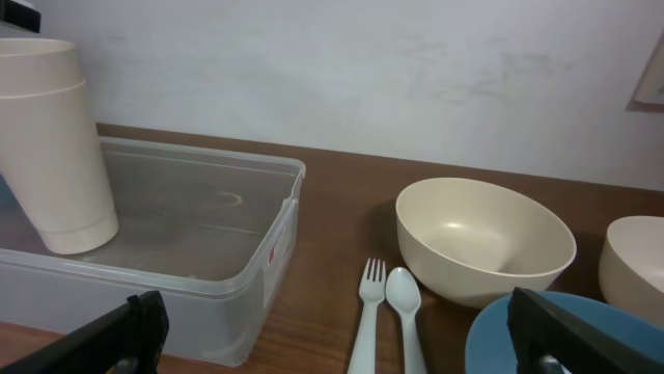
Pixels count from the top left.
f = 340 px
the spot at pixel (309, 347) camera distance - 27 centimeters.
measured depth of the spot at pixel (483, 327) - 22 centimeters.
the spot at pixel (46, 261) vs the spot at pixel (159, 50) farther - The spot at pixel (159, 50).
